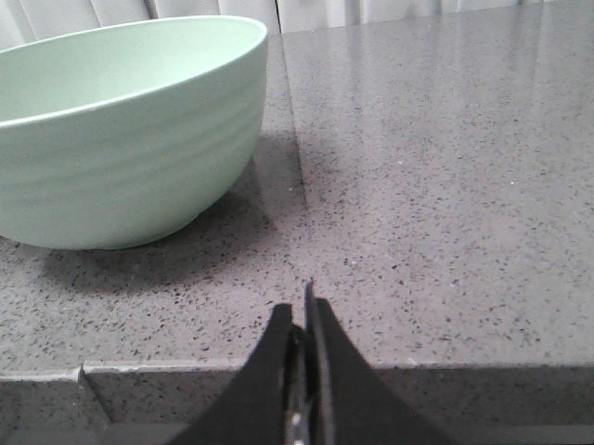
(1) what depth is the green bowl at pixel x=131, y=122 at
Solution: 179 mm.
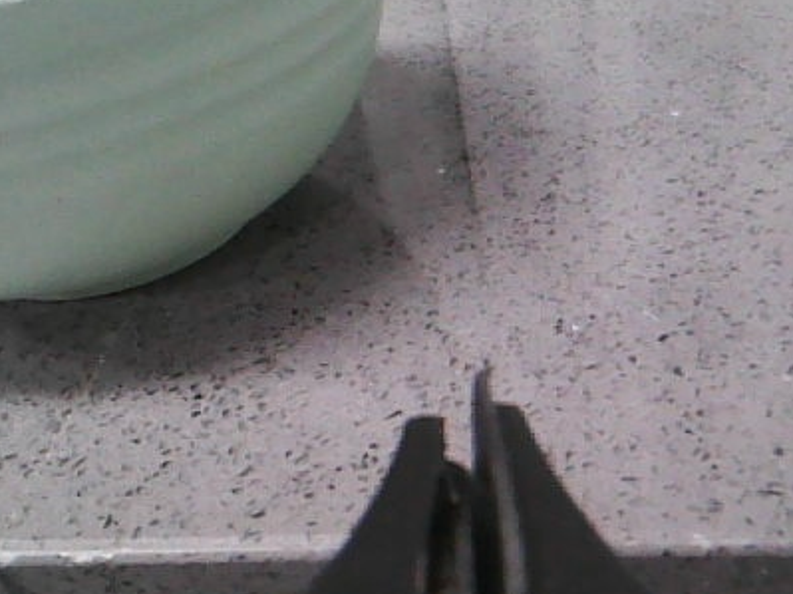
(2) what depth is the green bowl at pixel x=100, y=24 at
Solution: 178 mm.
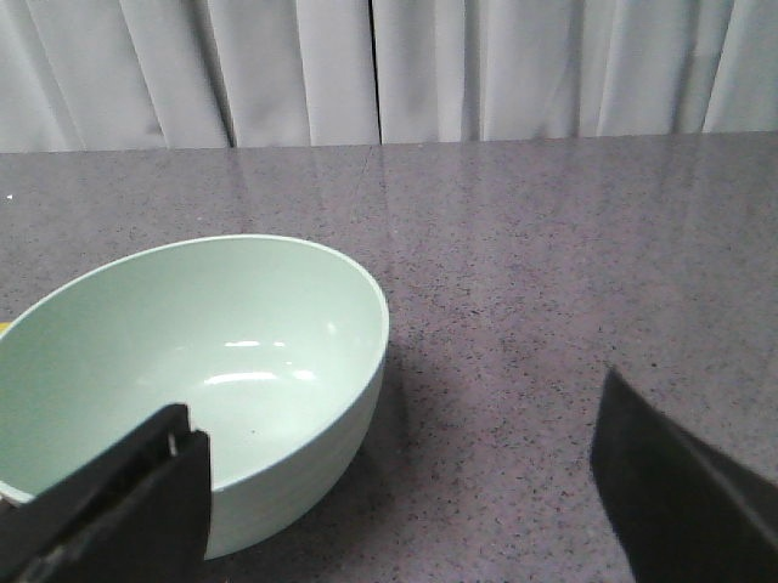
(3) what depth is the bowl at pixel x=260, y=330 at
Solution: 391 mm.
